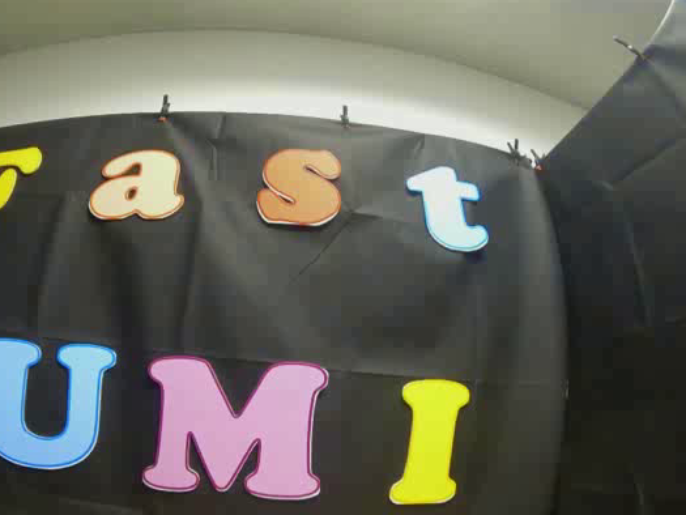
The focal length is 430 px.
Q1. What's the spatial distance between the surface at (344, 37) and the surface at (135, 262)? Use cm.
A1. roughly 178.9 cm

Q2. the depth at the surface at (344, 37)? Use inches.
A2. Maybe 75.5 in.

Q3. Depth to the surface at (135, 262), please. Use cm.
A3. It's 82.8 cm away.

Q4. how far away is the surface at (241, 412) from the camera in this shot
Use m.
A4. Somewhere near 0.734 m.

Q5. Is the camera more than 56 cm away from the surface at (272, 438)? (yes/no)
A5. yes

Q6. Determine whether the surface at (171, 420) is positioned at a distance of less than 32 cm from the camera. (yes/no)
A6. no

